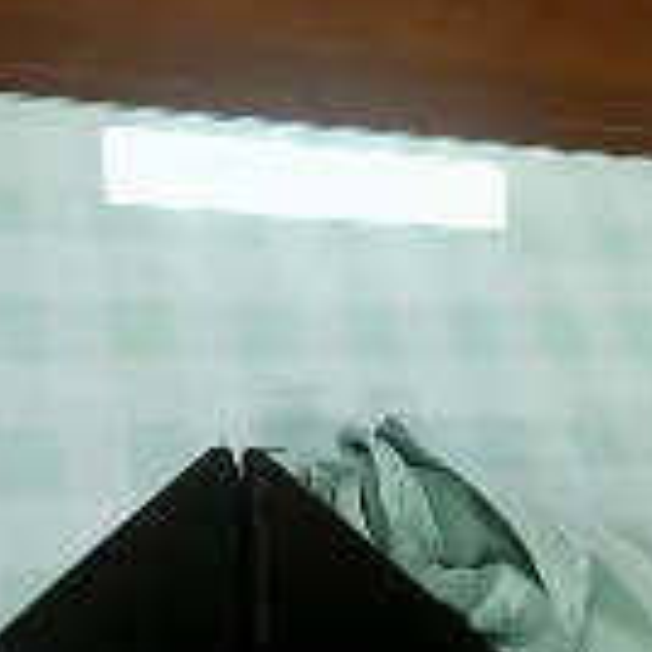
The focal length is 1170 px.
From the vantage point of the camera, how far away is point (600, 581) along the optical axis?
0.665m

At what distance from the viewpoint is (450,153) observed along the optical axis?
0.849 m

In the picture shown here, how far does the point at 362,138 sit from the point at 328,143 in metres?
0.030

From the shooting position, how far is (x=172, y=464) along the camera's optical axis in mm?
634

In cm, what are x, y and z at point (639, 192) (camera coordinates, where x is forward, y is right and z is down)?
(92.5, 24.4, -10.4)

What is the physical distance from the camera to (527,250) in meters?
0.837

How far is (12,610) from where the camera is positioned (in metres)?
0.559

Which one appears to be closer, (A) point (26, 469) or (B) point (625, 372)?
(A) point (26, 469)

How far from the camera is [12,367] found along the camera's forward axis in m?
0.615

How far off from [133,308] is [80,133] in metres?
0.122

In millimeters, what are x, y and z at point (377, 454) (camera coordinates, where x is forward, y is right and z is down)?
(652, 28, 71)

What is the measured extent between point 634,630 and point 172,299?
31.9 centimetres

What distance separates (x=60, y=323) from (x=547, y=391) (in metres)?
0.329

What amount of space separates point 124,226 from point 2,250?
0.077 meters

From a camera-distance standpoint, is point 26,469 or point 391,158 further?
point 391,158

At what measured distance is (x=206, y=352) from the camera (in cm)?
67.6

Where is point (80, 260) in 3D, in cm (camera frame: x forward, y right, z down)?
(66.5, -14.1, -3.8)

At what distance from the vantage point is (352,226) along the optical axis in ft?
2.533

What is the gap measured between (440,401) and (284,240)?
141mm

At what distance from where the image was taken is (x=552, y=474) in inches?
29.62
